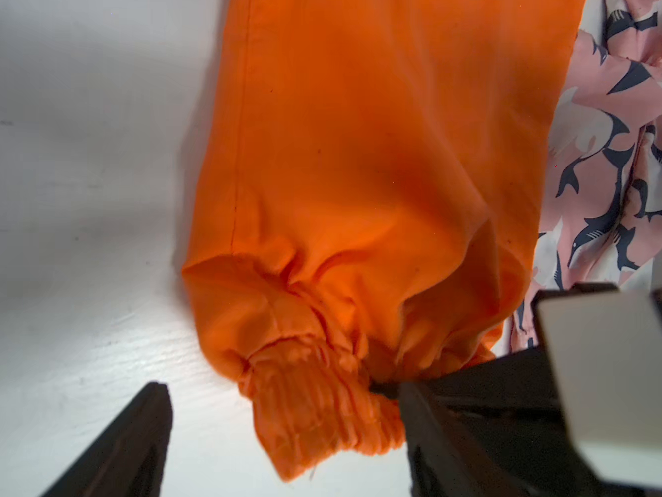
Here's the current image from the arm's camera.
Query: From the wrist cam's point of view, where is the orange cloth seen at [401, 27] relative to the gripper's aim, horizontally and vertically?
Result: The offset is 2.4 inches to the right and 3.4 inches up.
Query: How far does the hand need to go straight ahead to be even with the orange cloth seen at [401, 27]?
Result: The orange cloth seen at [401, 27] is 5.7 inches ahead.
